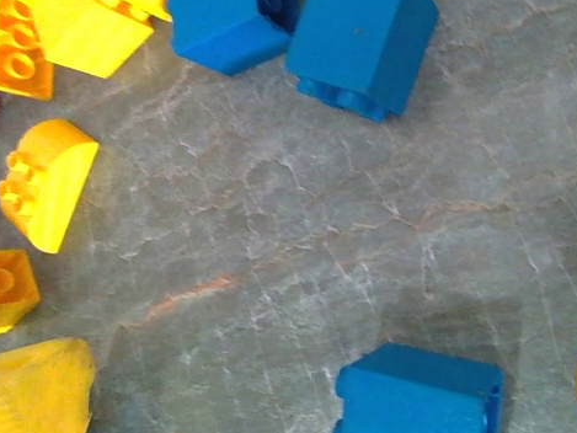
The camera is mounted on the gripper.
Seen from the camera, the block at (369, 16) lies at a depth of 14.2 cm.
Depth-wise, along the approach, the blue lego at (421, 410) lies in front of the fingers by 1.8 cm.
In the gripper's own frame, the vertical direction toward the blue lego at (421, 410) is down.
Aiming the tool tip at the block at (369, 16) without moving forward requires 1.0 cm to the right and 5.4 cm up.
